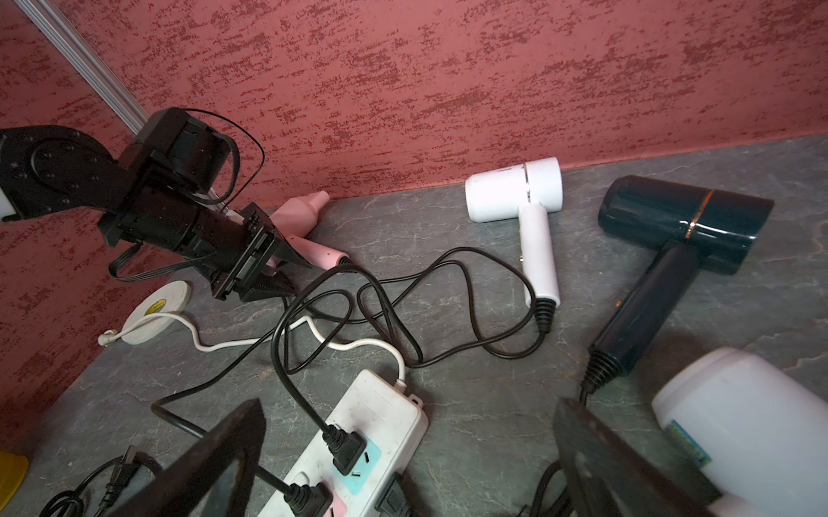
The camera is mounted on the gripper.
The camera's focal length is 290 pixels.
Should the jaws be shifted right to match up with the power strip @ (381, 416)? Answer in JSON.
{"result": false}

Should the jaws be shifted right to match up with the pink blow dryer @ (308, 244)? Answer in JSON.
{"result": false}

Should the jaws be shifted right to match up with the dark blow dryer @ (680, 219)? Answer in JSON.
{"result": true}

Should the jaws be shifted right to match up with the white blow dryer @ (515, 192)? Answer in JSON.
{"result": true}

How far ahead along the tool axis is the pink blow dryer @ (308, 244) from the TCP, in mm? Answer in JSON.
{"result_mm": 363}

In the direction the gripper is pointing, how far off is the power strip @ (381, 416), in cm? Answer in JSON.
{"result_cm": 10.9}

